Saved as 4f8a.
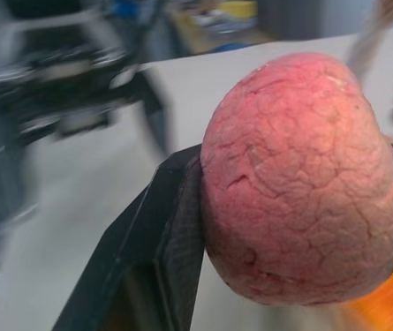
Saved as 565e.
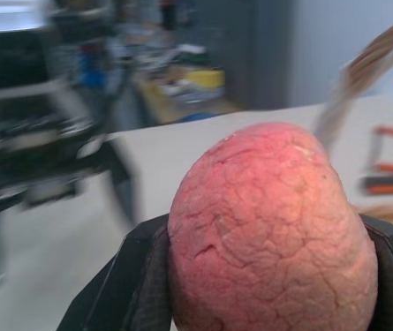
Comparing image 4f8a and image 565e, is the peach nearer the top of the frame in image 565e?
No.

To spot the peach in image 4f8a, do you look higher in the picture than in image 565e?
Yes.

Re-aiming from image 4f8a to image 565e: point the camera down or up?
Up.

